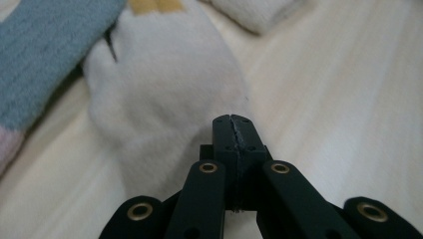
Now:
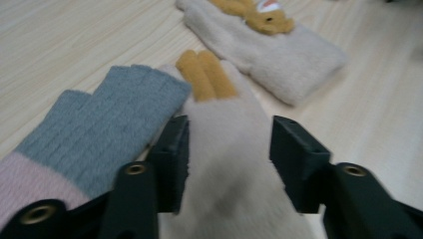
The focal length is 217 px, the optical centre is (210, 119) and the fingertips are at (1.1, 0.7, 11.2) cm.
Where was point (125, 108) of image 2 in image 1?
[45, 27]
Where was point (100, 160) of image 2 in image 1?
[15, 84]
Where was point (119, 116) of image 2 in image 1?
[37, 36]
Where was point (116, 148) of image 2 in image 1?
[35, 69]
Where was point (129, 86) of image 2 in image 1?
[49, 5]
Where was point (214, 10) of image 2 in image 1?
out of view
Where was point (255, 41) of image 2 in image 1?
out of view
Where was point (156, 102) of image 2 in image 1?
[84, 17]
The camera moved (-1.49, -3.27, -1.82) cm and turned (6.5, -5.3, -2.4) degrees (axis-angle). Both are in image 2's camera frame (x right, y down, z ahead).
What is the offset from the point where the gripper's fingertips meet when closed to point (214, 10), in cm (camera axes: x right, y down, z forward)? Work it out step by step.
Match in image 1: out of view, so can't triangulate
Depth by eye ≈ 23.5 cm
Right of the camera = (x - centre x) * depth / focal length = (214 - 210) * 23.5 / 217 = 0.4 cm
Down from the camera = (y - centre y) * depth / focal length = (10 - 119) * 23.5 / 217 = -11.8 cm
Offset = (right, down, depth) - fingertips = (0.4, -11.8, 23.5) - (1.1, 0.7, 11.2) = (-0.7, -12.5, 12.3) cm
If I closed now, would that point be between the fingertips? no
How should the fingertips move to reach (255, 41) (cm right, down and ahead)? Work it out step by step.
Match in image 1: out of view, so can't triangulate
Depth by eye ≈ 20.2 cm
Right of the camera = (x - centre x) * depth / focal length = (255 - 210) * 20.2 / 217 = 4.2 cm
Down from the camera = (y - centre y) * depth / focal length = (41 - 119) * 20.2 / 217 = -7.3 cm
Offset = (right, down, depth) - fingertips = (4.2, -7.3, 20.2) - (1.1, 0.7, 11.2) = (3.1, -8.0, 9.0) cm
If I closed now, would that point be between the fingertips? no
